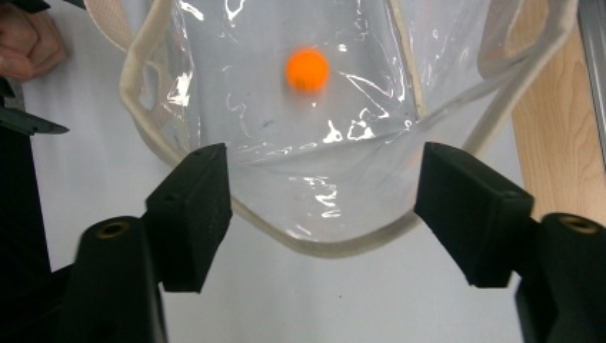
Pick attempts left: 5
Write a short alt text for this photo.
A robot gripper reaches toward an open clear plastic bag with an orange ball in it.
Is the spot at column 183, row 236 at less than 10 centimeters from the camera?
Yes.
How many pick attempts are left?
5 attempts
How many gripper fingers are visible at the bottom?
Two
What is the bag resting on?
The clear bag is resting on a white surface.
